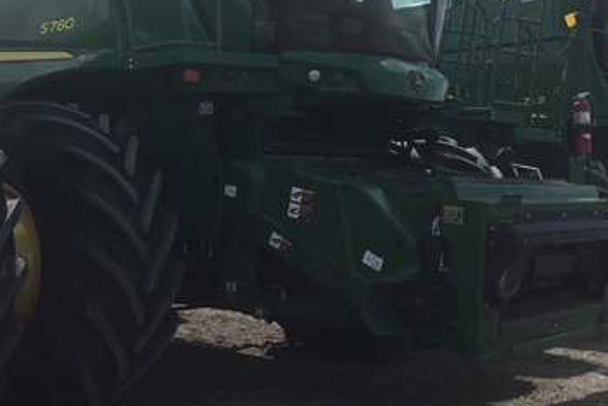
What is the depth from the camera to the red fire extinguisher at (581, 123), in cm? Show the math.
Edges: (580, 93), (583, 154)
Physical size across the view ≈ 38.4 cm
Size in the image = sqrt((583 - 580)^2 + (154 - 93)^2) = 61 px
Focal length ≈ 890 px
Distance = focal length * physical size / size in the image = 890 * 38.4 / 61 = 560.3 cm
